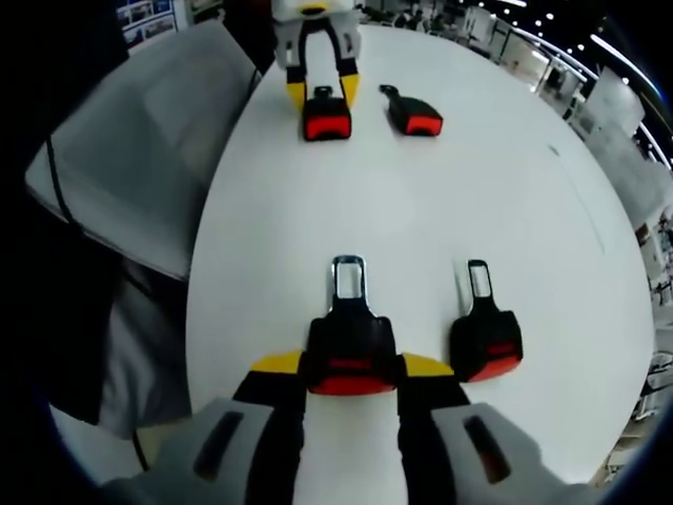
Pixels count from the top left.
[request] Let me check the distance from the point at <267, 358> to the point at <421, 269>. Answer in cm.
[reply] 11.8cm.
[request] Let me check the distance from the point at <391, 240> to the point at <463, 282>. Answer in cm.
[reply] 6.5cm.
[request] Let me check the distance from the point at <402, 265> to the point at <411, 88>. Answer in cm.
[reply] 33.7cm.
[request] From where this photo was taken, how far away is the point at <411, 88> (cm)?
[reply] 29.1cm.
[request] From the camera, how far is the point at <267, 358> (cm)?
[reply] 9.2cm.
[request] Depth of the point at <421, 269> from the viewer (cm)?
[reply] 15.5cm.
